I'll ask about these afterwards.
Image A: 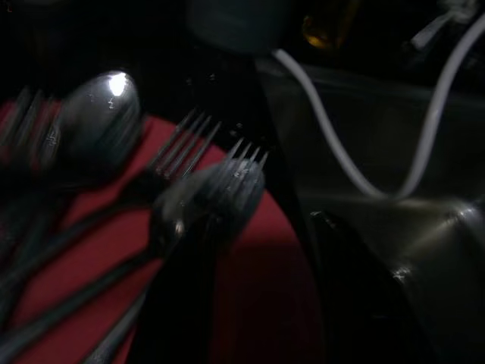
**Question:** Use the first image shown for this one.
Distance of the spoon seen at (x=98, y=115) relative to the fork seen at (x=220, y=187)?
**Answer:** 2.6 in

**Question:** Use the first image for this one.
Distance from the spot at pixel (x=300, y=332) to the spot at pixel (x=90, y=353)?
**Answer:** 3.0 in

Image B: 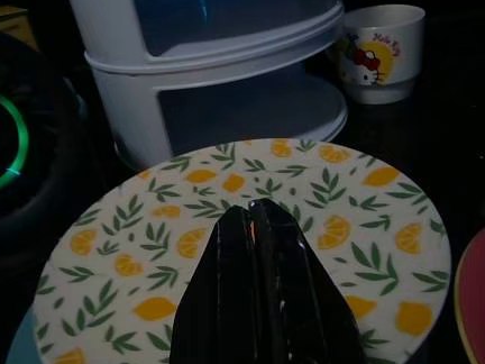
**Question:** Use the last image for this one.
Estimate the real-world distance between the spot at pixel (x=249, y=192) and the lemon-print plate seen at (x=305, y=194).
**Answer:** 1.3 in

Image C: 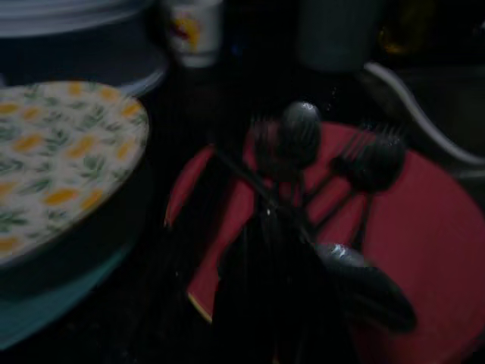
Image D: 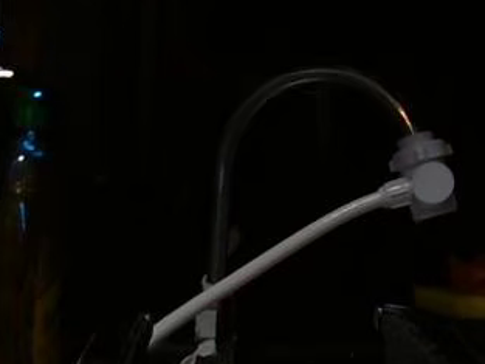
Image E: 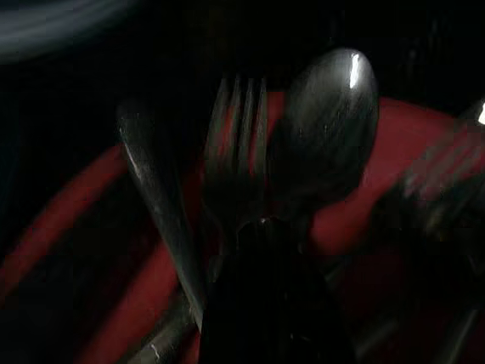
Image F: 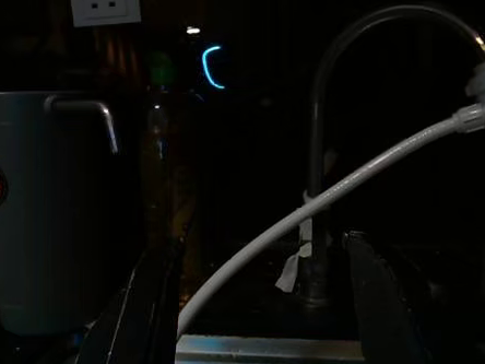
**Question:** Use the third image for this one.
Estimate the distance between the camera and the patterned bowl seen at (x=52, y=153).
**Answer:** 8.1 in

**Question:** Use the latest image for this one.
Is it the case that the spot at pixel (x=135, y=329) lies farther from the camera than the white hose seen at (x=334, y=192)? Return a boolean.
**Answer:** false

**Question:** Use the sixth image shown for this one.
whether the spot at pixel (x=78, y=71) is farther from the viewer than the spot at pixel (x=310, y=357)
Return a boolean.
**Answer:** true

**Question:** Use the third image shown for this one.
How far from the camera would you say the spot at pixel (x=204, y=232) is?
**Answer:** 7.8 in

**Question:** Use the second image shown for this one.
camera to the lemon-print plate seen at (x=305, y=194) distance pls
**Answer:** 10.0 in

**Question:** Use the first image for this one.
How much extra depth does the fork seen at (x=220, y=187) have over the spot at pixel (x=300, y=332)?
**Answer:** 1.1 in

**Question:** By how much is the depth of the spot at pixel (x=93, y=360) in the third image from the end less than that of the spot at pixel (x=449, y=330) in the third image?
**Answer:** 2.9 in

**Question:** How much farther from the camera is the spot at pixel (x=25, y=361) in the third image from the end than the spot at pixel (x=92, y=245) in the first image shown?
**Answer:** 14.4 in

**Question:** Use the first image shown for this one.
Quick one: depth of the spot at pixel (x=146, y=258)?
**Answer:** 4.8 in

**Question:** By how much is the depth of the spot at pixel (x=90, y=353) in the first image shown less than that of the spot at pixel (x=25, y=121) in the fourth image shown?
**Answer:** 15.7 in

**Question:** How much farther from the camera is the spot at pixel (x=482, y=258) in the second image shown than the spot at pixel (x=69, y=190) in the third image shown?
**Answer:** 3.0 in

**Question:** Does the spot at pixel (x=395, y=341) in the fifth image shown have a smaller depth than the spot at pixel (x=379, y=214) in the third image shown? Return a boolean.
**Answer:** true

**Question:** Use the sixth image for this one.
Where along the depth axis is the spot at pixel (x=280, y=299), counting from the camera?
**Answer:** 20.0 in

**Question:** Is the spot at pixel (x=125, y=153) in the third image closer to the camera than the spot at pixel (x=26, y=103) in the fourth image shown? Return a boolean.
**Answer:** true

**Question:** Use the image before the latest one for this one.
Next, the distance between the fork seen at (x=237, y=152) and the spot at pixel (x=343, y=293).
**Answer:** 2.2 in

